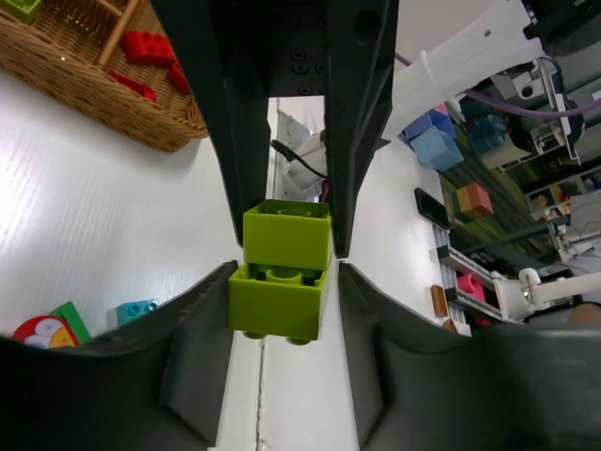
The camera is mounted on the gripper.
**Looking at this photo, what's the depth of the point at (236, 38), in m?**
Looks like 0.129m.

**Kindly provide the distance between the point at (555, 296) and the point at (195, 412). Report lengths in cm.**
The distance is about 109.1cm.

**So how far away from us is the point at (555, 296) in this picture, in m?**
It's about 0.939m away.

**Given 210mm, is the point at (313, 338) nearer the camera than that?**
Yes.

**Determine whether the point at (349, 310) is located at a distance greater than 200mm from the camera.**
No.

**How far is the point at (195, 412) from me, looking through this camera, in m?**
Estimated at 0.093m.

